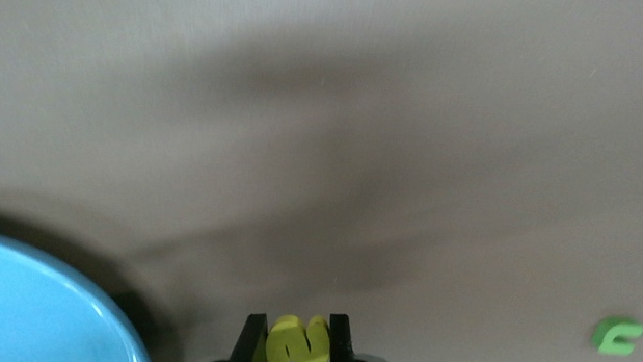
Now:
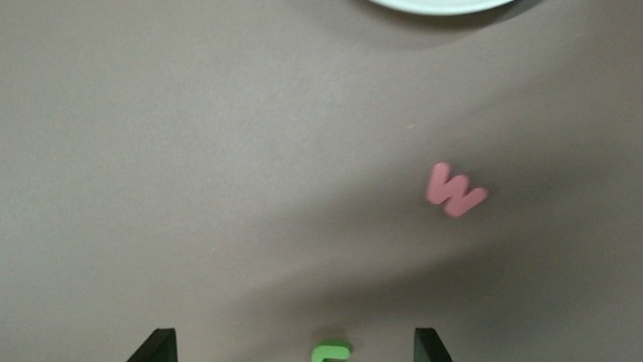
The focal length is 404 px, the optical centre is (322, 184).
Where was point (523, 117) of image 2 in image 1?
out of view
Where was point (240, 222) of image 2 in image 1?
[576, 194]
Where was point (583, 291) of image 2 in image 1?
out of view
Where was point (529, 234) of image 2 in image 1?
out of view
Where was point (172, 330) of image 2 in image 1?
on the gripper
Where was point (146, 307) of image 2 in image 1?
[440, 281]
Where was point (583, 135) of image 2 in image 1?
out of view
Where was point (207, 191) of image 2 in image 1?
[551, 156]
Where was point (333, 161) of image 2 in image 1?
out of view
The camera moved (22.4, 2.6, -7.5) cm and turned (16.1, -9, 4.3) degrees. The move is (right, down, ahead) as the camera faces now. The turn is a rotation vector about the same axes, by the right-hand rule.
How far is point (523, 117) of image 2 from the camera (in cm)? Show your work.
Same point in image 1: out of view, so can't triangulate
Depth ≈ 24.5 cm
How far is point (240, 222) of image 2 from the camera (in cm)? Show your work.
Same point in image 1: (576, 194)
Lens distortion: small
With the camera's turn undone = (576, 194) rotated by (-16.1, 9, -4.3) degrees = (695, 295)
Shift in x = 695 - 240 = 455 px
Pixels from centre = 695 - 322 = 373 px
Depth = (focal length * move right - pixels from centre * move ahead) / shift = (404 * 22.4 - 373 * (-7.5)) / 455 = (9049.6 - (-2797.5)) / 455 = 11847.1 / 455 = 26.0 cm
